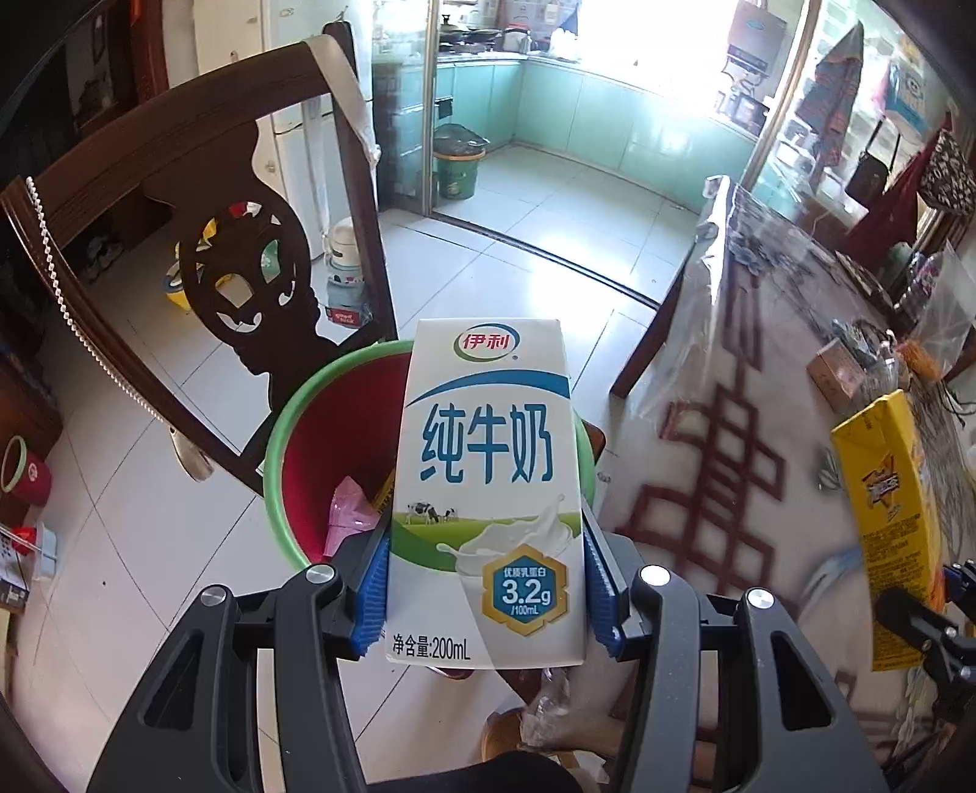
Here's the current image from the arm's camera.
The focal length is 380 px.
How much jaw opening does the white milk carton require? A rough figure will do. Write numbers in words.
Five centimetres
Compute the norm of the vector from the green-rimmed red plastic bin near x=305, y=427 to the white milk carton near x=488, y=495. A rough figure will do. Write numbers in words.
Twenty-four centimetres
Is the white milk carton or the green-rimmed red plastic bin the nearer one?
The white milk carton
